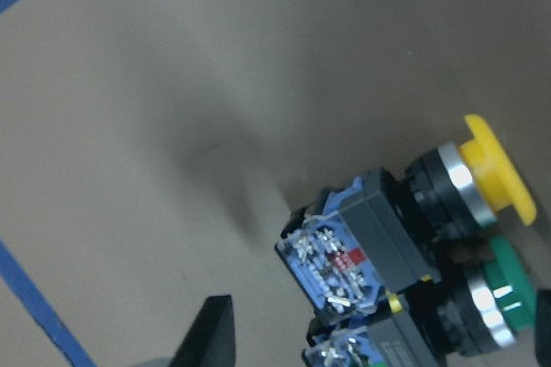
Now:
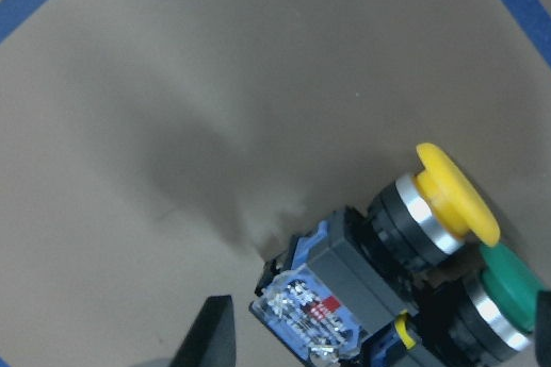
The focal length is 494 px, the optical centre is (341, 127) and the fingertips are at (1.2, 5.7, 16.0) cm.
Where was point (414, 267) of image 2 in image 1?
[445, 233]
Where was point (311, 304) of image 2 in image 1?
[336, 253]
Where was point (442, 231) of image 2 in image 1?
[481, 201]
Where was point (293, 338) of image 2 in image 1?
[312, 285]
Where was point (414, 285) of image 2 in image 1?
[436, 255]
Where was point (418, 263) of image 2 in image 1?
[450, 229]
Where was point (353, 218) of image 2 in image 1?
[387, 179]
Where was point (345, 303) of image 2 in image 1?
[370, 258]
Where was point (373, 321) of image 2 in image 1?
[395, 281]
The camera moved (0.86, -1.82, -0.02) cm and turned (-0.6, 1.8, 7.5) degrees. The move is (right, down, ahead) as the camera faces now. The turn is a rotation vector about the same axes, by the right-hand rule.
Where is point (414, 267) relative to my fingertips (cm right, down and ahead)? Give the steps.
Same point in image 1: (445, 233)
Lens distortion: small
Without the rotation = (445, 233) rotated by (0.6, -1.8, -7.5) degrees = (441, 214)
Disparity in y = 214 - 267 = -53 px
Pixels from centre = 214 - 127 = 87 px
Depth = (focal length * move down - pixels from centre * move ahead) / disparity = (494 * (-1.82) - 87 * (-0.02)) / (-53) = (-899.08 - (-1.74)) / (-53) = -897.34 / (-53) = 16.9 cm
Right of the camera = (x - centre x) * depth / focal length = (414 - 341) * 16.9 / 494 = 2.5 cm
Down from the camera = (y - centre y) * depth / focal length = (267 - 127) * 16.9 / 494 = 4.8 cm
From the fingertips = (right, down, depth) - fingertips = (2.5, 4.8, 16.9) - (1.2, 5.7, 16.0) = (1.3, -0.9, 0.9) cm
Is that point where the fingertips would close? maybe
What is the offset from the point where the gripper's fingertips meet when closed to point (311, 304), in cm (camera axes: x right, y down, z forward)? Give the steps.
Same point in image 1: (336, 253)
Lens distortion: small
Without the rotation = (336, 253) rotated by (0.6, -1.8, -7.5) degrees = (337, 248)
Disparity in y = 248 - 304 = -56 px
Pixels from centre = 248 - 127 = 121 px
Depth = (focal length * move down - pixels from centre * move ahead) / disparity = (494 * (-1.82) - 121 * (-0.02)) / (-56) = (-899.08 - (-2.42)) / (-56) = -896.66 / (-56) = 16.0 cm
Right of the camera = (x - centre x) * depth / focal length = (311 - 341) * 16.0 / 494 = -1.0 cm
Down from the camera = (y - centre y) * depth / focal length = (304 - 127) * 16.0 / 494 = 5.7 cm
From the fingertips = (right, down, depth) - fingertips = (-1.0, 5.7, 16.0) - (1.2, 5.7, 16.0) = (-2.2, 0.0, 0.0) cm
Is that point where the fingertips would close? maybe
